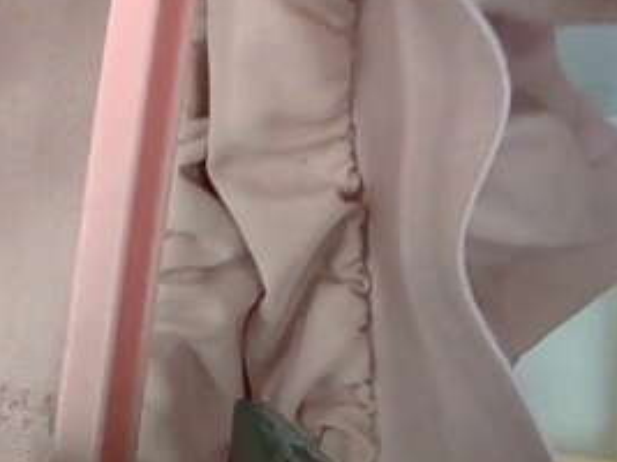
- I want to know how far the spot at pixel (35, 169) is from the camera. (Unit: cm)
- ~16.8 cm
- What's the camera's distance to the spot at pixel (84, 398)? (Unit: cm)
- ~13.8 cm
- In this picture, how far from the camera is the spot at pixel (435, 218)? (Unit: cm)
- ~17.4 cm
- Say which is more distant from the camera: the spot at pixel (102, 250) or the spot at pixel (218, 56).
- the spot at pixel (218, 56)
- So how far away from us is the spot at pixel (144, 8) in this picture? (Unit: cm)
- ~14.3 cm
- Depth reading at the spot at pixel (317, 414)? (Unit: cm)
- ~18.8 cm
